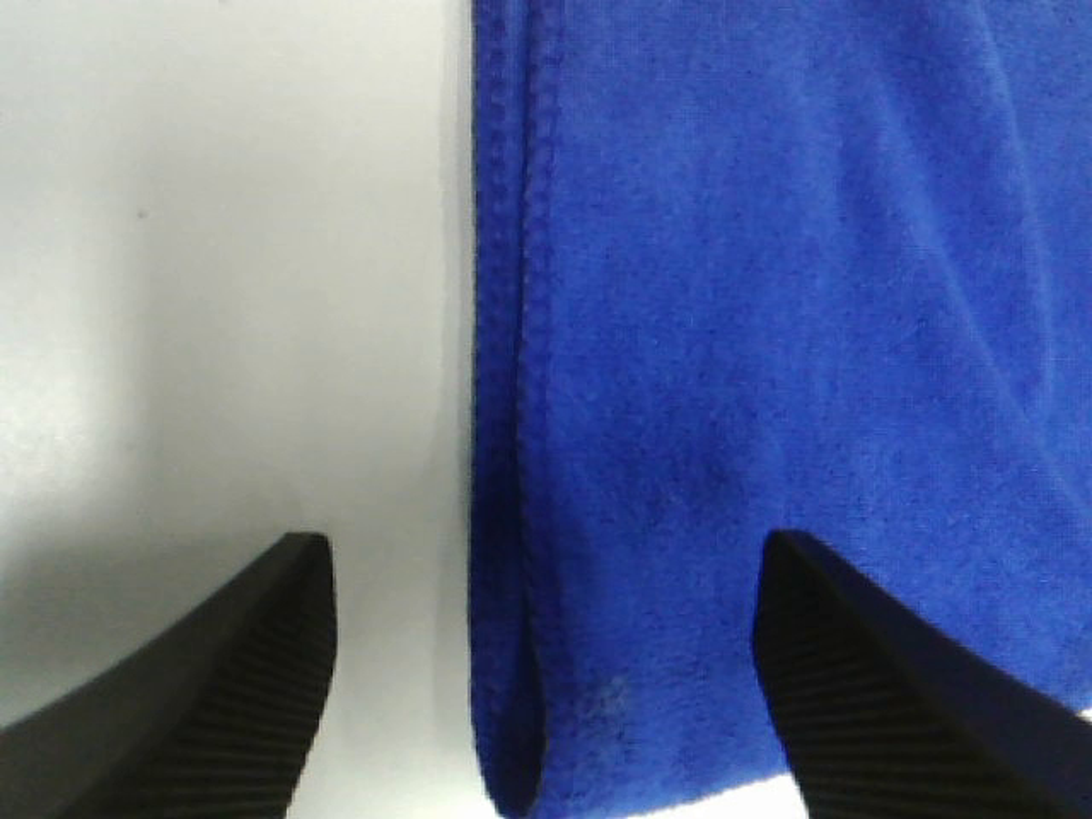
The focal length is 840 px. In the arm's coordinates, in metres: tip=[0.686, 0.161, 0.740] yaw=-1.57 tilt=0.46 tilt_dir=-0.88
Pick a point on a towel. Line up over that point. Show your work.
Towel: at (787, 231)
Spot straight below the gripper: (523, 577)
Gap right in the picture ~ 0.054 m
Gap up in the picture ~ 0.055 m
Picture right, in the arm's axes = (cos(yaw), sin(yaw)) = (cos(-1.57), sin(-1.57)) = (0.001, -1.000)
Picture up, in the arm's axes = (-sin(yaw), cos(yaw)) = (1.000, 0.001)
Move = gap right * picture right + gap up * picture up = 0.054 * (0.001, -1.000) + 0.055 * (1.000, 0.001) = (0.055, -0.054) m
New position = tip + move = (0.686, 0.161) + (0.055, -0.054) = (0.741, 0.107) m
Length of the move = sqrt(0.055**2 + (-0.054)**2) = 0.077 m
Already lined up (within 0.02 m)? 0.077 >= 0.02, so no
